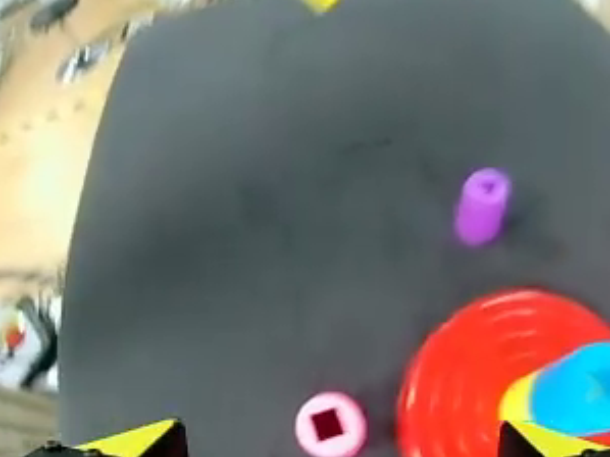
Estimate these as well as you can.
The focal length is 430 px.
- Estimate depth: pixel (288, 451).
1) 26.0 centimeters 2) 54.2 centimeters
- 1)
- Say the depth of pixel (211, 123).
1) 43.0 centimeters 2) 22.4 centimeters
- 1)
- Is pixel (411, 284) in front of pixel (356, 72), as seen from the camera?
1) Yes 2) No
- 1)
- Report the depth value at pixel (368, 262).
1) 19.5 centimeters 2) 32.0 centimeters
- 2)
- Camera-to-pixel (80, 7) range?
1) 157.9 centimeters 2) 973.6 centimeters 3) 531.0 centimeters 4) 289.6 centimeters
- 4)
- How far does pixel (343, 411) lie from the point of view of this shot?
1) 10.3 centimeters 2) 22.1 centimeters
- 2)
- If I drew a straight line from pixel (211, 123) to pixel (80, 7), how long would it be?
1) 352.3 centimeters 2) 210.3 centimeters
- 1)
